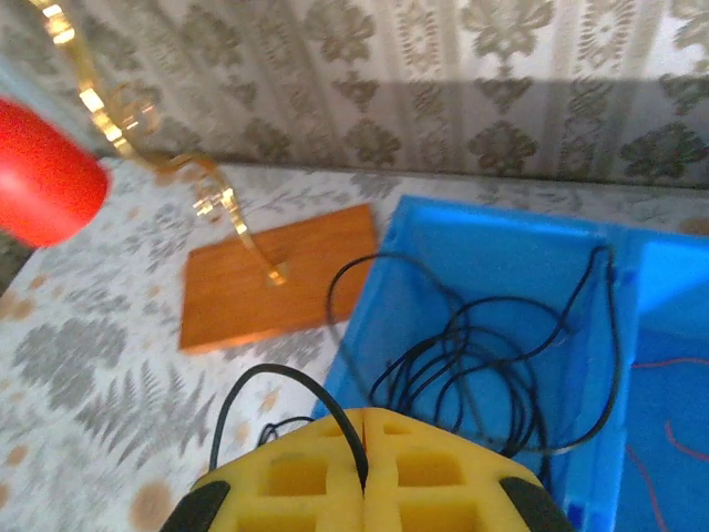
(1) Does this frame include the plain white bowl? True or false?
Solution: False
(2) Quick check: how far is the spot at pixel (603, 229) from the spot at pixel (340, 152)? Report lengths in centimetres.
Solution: 32.8
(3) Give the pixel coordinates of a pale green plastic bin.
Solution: Not in the image
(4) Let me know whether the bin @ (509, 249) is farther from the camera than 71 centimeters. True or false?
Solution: False
